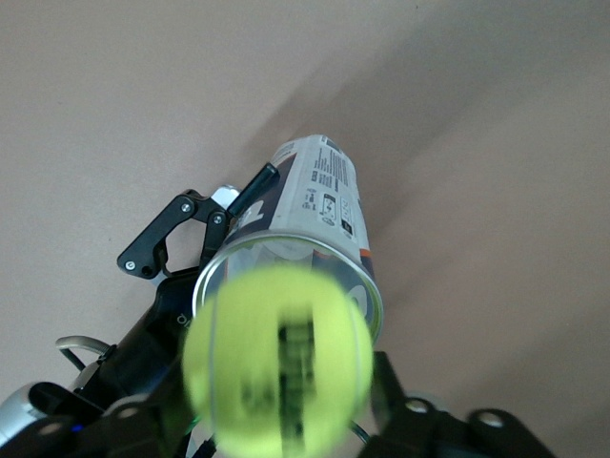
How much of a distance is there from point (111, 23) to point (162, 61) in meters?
0.04

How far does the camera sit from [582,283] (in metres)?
0.37

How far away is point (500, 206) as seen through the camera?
0.34m

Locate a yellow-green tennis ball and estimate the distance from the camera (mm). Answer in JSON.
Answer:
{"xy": [279, 368], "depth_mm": 109}

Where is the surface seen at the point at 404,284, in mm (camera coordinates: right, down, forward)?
(101, 56, 383)

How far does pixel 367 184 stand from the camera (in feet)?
1.10

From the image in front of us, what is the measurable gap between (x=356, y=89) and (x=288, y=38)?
6.7cm

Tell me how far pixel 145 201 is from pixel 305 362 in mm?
288

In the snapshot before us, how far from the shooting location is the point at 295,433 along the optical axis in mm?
109

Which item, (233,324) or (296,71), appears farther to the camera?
(296,71)

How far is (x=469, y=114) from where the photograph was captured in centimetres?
30.6

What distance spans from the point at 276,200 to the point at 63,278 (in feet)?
1.10

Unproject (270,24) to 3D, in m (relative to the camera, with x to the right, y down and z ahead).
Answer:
(-0.029, -0.158, 0.281)

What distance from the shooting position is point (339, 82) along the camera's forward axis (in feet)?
0.98

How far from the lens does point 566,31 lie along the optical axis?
276 millimetres

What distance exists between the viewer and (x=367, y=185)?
0.34m

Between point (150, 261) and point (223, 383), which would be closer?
point (223, 383)

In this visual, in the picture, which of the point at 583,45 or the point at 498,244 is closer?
the point at 583,45
